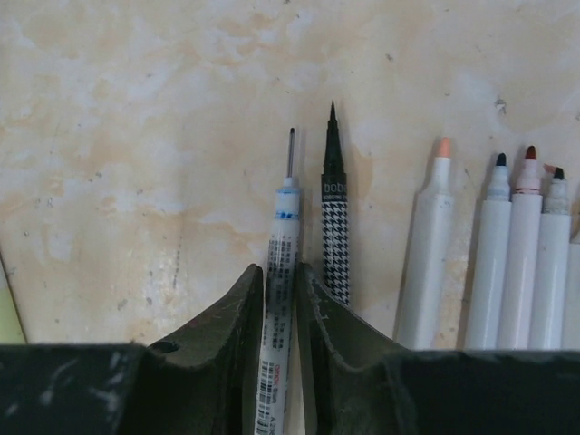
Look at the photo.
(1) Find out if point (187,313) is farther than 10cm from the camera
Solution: yes
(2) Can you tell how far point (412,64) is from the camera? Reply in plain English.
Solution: Looking through the camera, point (412,64) is about 14.7cm away.
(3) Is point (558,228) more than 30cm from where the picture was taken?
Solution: no
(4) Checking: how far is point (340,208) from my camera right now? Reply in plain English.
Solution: Point (340,208) has a depth from the camera of 14.2cm.
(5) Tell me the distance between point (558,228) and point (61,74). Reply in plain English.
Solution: distance from point (558,228) to point (61,74) is roughly 21.3cm
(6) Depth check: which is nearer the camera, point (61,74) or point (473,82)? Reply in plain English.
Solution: Weighing point (61,74) against point (473,82) for camera distance, the nearer is point (473,82).
